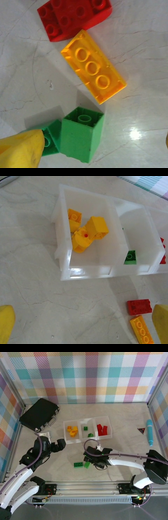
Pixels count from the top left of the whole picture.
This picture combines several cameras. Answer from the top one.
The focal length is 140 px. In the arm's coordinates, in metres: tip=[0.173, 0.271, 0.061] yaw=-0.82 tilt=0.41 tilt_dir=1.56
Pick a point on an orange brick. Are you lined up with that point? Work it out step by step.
Orange brick: pixel (94, 66)
Where the gripper would land: (119, 110)
Error right in the image ~ -0.023 m
Error up in the image ~ 0.044 m
Image right, in the arm's axes = (cos(yaw), sin(yaw)) = (cos(-0.82), sin(-0.82)) = (0.682, -0.731)
Image up, in the arm's axes = (-sin(yaw), cos(yaw)) = (0.731, 0.682)
Move = error right * image right + error up * image up = -0.023 * (0.682, -0.731) + 0.044 * (0.731, 0.682) = (0.016, 0.047) m
New position = tip + move = (0.173, 0.271) + (0.016, 0.047) = (0.189, 0.318) m
Distance to move = sqrt(0.016**2 + 0.047**2) = 0.050 m
Lined up (within 0.02 m)? 0.050 >= 0.02, so no
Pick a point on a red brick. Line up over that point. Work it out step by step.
Red brick: pixel (73, 15)
Where the gripper would land: (119, 110)
Error right in the image ~ -0.035 m
Error up in the image ~ 0.087 m
Image right, in the arm's axes = (cos(yaw), sin(yaw)) = (cos(-0.82), sin(-0.82)) = (0.682, -0.731)
Image up, in the arm's axes = (-sin(yaw), cos(yaw)) = (0.731, 0.682)
Move = error right * image right + error up * image up = -0.035 * (0.682, -0.731) + 0.087 * (0.731, 0.682) = (0.040, 0.085) m
New position = tip + move = (0.173, 0.271) + (0.040, 0.085) = (0.213, 0.356) m
Distance to move = sqrt(0.040**2 + 0.085**2) = 0.094 m
Already lined up (within 0.02 m)? 0.094 >= 0.02, so no
